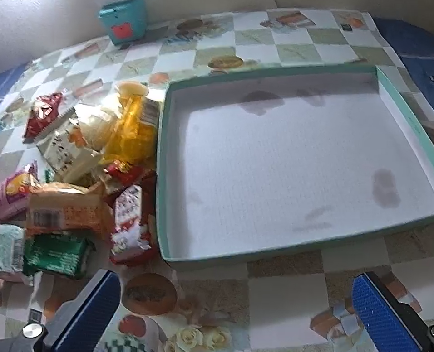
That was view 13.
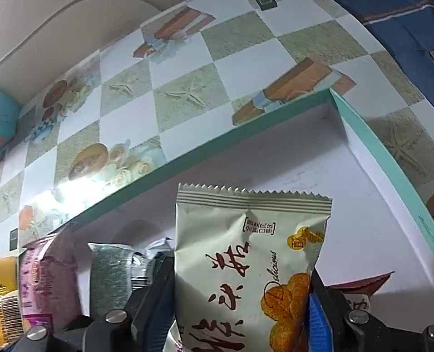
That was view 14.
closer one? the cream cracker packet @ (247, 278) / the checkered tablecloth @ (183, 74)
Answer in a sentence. The cream cracker packet is closer.
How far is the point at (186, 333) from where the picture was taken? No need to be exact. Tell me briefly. Approximately 9 cm.
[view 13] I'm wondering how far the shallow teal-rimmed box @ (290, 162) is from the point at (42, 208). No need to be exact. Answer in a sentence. They're about 26 cm apart.
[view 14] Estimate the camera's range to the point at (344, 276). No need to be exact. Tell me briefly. Depth: 15 cm.
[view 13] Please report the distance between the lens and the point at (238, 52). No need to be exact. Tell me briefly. 42 cm.
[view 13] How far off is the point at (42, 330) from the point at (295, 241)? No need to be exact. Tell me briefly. Roughly 21 cm in a straight line.
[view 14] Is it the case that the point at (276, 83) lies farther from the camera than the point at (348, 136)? yes
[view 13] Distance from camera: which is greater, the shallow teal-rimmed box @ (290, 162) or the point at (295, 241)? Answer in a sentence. The shallow teal-rimmed box @ (290, 162) is deeper.
